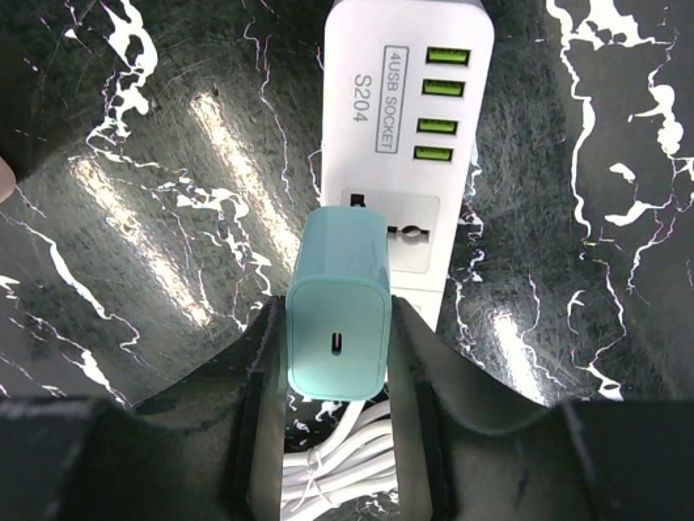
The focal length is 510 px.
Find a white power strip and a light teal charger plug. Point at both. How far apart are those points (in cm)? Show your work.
White power strip: at (409, 43), depth ≈ 14.8 cm
Light teal charger plug: at (338, 305), depth ≈ 13.3 cm
Gap in the image plane ≈ 7.6 cm
Depth gap = 14.8 - 13.3 = 1.5 cm
Total distance = sqrt(gap in the image plane^2 + depth gap^2) = sqrt(7.6^2 + 1.5^2) = 7.7 cm
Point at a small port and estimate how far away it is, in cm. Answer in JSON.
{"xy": [432, 88], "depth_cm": 15.6}
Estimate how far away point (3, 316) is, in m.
0.272
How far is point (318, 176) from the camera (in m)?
0.209
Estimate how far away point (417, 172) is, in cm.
17.1
